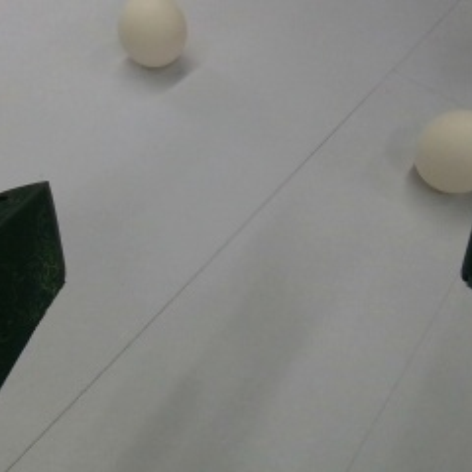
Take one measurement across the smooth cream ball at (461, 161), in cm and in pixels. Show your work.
Real span ≈ 3.7 cm
Endpoints: (461, 111), (461, 191)
Span in pixels = 191 - 111 = 80 px
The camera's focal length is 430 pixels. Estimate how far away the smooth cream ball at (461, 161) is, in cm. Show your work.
Distance = focal length * real span / span in pixels = 430 * 3.7 / 80 = 19.9 cm
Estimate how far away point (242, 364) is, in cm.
16.7
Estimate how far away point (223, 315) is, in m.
0.178
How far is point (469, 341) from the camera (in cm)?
17.8
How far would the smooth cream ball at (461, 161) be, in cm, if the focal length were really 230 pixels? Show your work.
Distance = focal length * real span / span in pixels = 230 * 3.7 / 80 = 10.6 cm
